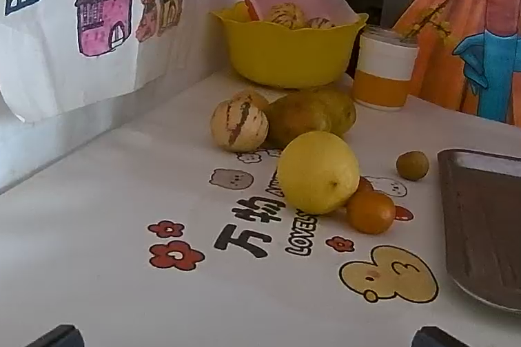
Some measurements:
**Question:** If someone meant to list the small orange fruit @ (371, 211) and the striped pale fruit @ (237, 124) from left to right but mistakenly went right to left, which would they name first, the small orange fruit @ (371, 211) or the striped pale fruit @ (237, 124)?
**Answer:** the small orange fruit

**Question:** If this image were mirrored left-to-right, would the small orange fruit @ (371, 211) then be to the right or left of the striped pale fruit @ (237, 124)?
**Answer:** left

